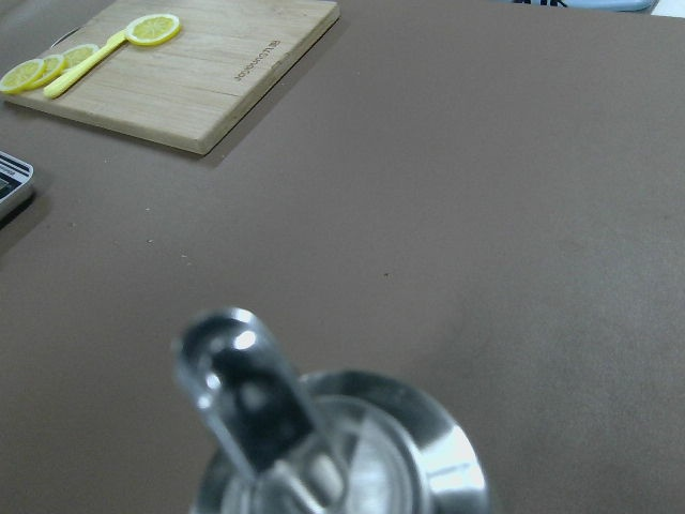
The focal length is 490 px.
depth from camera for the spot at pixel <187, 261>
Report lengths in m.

about 0.354 metres

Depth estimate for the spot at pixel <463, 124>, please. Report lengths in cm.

about 39.0 centimetres

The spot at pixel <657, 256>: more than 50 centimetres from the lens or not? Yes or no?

no

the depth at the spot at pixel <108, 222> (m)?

about 0.399 metres

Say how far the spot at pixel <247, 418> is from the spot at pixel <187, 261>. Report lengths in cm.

about 21.2 centimetres

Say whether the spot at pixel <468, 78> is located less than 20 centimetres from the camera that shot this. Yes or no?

no

